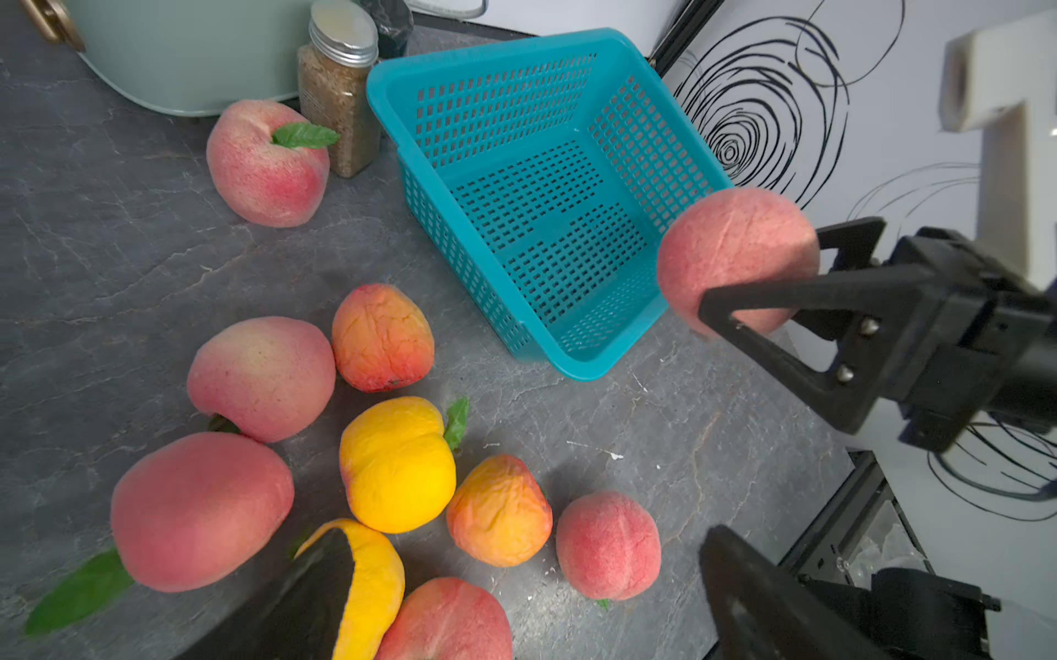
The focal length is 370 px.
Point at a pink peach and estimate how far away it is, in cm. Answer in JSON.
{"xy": [269, 180], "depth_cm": 24.5}
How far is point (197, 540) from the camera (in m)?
0.173
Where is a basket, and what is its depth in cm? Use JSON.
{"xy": [555, 159], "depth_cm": 47.1}
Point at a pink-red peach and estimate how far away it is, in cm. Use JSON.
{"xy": [200, 505], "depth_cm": 17.6}
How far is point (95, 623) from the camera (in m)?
0.196
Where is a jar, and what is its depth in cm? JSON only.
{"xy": [339, 56], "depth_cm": 24.8}
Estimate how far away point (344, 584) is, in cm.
9.2
